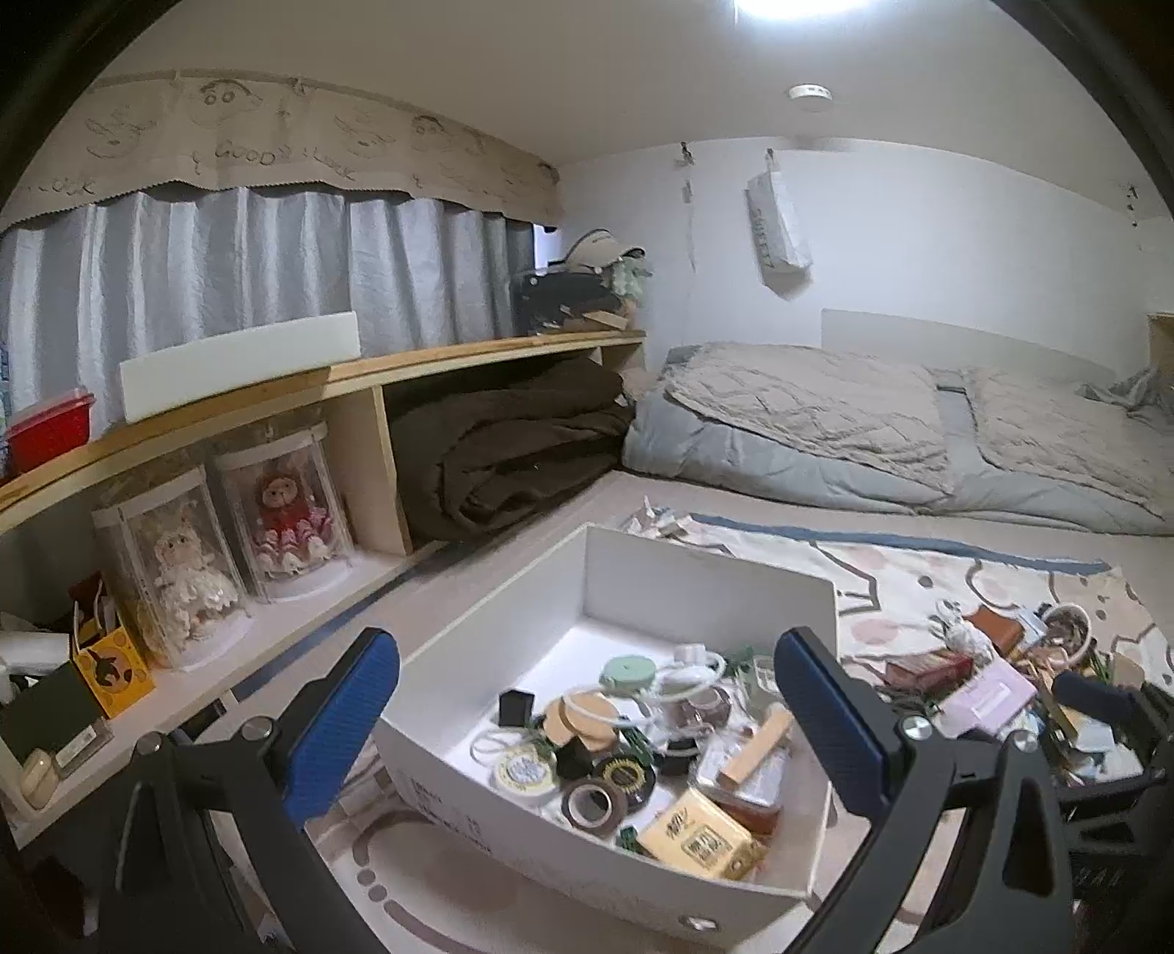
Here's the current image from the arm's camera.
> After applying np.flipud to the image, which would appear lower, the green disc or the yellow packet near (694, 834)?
the green disc
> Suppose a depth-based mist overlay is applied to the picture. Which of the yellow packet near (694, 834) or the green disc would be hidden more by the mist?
the green disc
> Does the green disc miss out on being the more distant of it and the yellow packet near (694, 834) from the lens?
no
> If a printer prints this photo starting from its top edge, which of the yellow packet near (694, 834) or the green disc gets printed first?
the green disc
